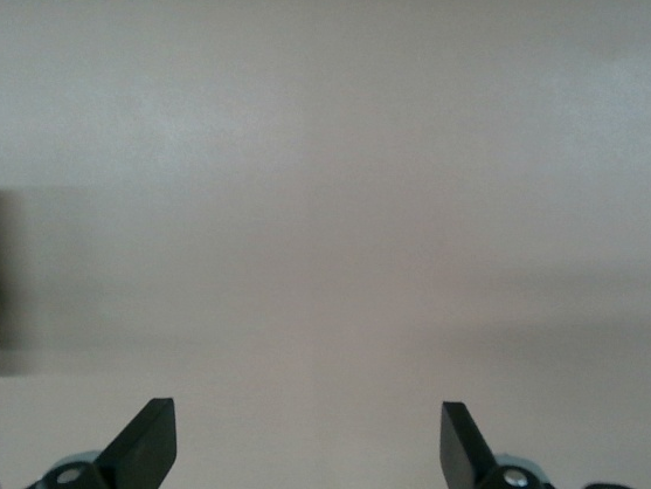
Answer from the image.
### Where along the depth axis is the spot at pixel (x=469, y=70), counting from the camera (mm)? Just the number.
518

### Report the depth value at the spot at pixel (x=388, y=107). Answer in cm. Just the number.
53.2

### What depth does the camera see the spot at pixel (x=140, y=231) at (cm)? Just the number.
58.1

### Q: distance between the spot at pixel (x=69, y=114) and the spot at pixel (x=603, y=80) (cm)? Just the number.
64.0

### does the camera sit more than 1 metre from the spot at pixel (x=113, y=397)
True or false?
false

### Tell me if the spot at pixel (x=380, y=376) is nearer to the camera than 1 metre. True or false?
true

